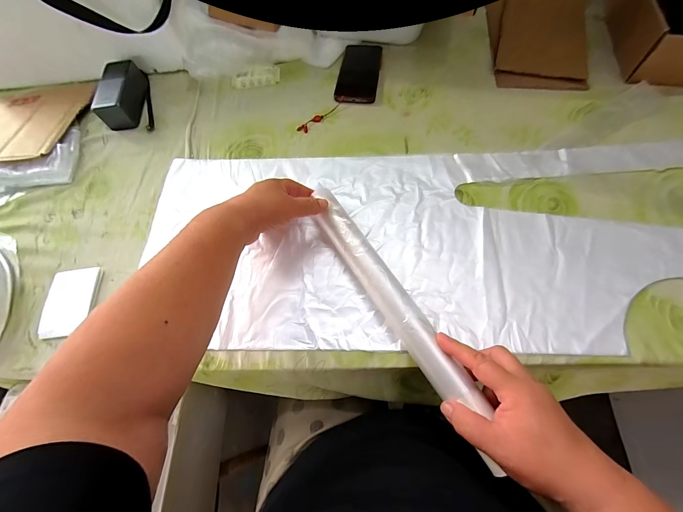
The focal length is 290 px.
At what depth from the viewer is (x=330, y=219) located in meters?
0.397

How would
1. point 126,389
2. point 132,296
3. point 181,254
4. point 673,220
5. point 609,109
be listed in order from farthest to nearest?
point 609,109 > point 673,220 > point 181,254 > point 132,296 > point 126,389

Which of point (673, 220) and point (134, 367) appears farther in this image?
point (673, 220)

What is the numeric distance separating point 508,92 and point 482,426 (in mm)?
547

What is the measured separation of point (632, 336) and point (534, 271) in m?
0.123

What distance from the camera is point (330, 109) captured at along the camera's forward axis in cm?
53.3

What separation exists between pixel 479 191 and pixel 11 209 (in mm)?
767

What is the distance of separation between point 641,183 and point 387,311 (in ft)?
1.367

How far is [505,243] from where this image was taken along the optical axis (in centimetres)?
40.1

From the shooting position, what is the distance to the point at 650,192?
41.0cm

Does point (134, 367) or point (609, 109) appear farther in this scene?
point (609, 109)

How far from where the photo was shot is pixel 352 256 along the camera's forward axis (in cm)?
37.3

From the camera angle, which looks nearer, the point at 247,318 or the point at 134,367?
the point at 134,367

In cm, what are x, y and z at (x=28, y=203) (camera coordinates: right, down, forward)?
(-52.7, -8.8, 49.2)

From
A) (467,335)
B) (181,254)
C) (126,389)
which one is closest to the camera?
(126,389)

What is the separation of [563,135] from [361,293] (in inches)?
16.53

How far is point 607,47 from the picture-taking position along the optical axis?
21.06 inches

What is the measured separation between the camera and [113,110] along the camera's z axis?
0.514m

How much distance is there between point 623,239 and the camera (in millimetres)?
387

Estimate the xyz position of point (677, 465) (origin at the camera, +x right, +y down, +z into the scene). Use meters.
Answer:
(0.775, 0.483, 0.674)

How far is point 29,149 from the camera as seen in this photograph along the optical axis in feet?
1.638

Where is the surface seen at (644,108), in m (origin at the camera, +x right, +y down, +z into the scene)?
(0.483, -0.235, 0.466)

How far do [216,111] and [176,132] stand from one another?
3.25 inches
